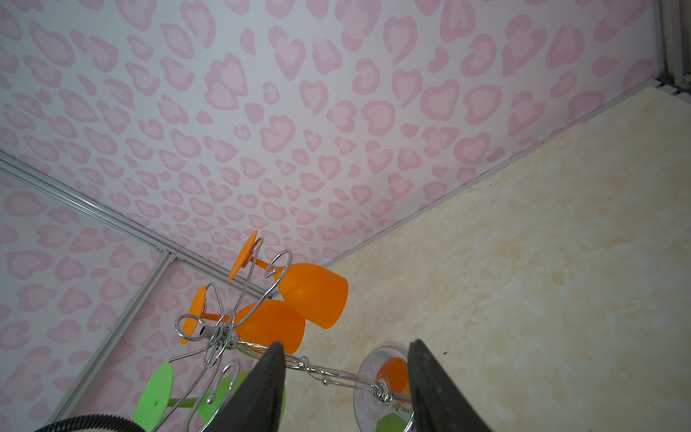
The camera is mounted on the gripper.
- Which of pixel (89,149) and pixel (498,307) is at the front, depth-wise? Reply in plain English.
- The closer one is pixel (498,307).
- Find out if pixel (321,292) is farther than 61 centimeters from the camera
- No
- How much more distant from the viewpoint is pixel (145,79) than pixel (500,288), in centimetres? Reply in plain English.
- 11 centimeters farther.
- how far away is pixel (335,148) from the camera in this shot
In centimetres, please. Reply in plain English.
- About 56 centimeters from the camera.
- Depth reading at pixel (287,157), in centimetres? Reply in plain English.
- That's 59 centimeters.
